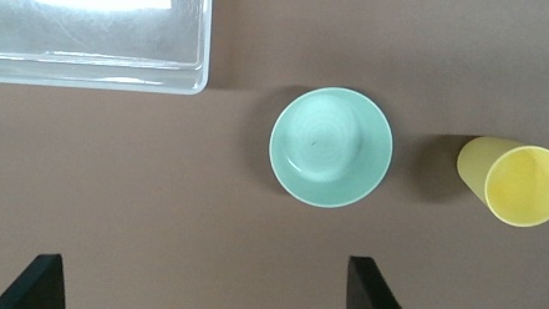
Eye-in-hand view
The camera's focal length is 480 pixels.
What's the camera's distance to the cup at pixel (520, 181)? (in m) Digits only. 0.475
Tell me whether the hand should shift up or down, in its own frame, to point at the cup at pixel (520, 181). down
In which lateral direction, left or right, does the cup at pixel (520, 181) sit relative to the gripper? right
